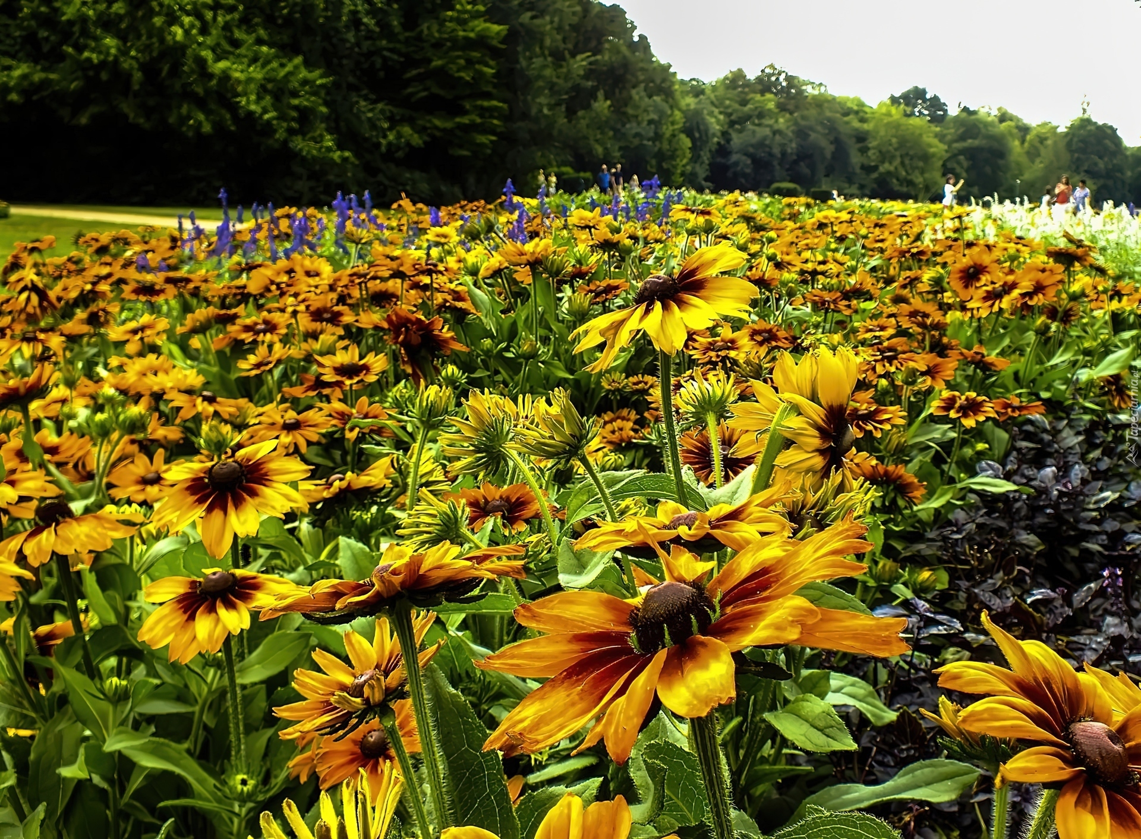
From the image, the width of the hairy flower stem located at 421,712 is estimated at 0.4 cm.
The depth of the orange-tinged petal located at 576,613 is 28.2 cm.
